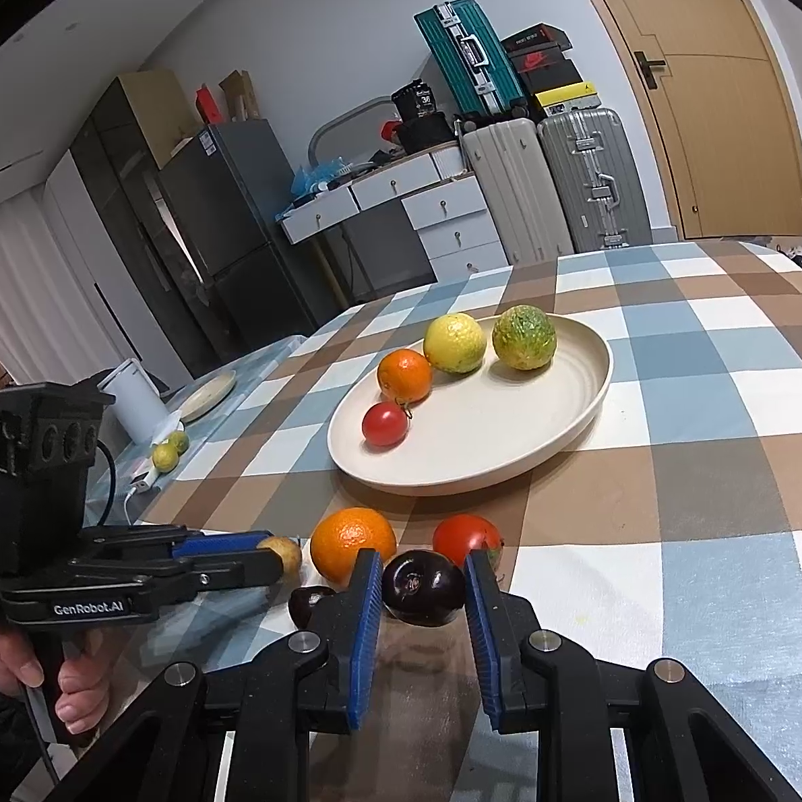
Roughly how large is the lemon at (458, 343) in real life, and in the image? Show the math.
Physical span ≈ 4.7 cm
Edges: (425, 333), (484, 351)
Span in pixels = sqrt((484 - 425)^2 + (351 - 333)^2) = 62 px
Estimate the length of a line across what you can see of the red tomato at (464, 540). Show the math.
Physical span ≈ 3.0 cm
Edges: (433, 539), (502, 542)
Span in pixels = sqrt((502 - 433)^2 + (542 - 539)^2) = 69 px
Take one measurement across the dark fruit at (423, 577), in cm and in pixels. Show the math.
Physical span ≈ 2.2 cm
Edges: (423, 550), (423, 625)
Span in pixels = 625 - 550 = 75 px
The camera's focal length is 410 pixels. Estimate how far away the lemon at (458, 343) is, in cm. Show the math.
Depth = focal length * physical span / span in pixels = 410 * 4.7 / 62 = 31.1 cm
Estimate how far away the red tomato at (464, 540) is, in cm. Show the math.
Depth = focal length * physical span / span in pixels = 410 * 3.0 / 69 = 17.8 cm
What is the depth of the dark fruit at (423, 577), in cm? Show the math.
Depth = focal length * physical span / span in pixels = 410 * 2.2 / 75 = 12.0 cm
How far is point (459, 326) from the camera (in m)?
0.299
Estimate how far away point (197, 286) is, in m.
2.260
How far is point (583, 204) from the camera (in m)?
1.359
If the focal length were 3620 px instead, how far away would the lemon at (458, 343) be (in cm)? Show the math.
Depth = focal length * physical span / span in pixels = 3620 * 4.7 / 62 = 274.4 cm
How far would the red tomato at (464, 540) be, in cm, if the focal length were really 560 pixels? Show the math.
Depth = focal length * physical span / span in pixels = 560 * 3.0 / 69 = 24.3 cm
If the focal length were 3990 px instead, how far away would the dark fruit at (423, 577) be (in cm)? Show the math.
Depth = focal length * physical span / span in pixels = 3990 * 2.2 / 75 = 117.0 cm
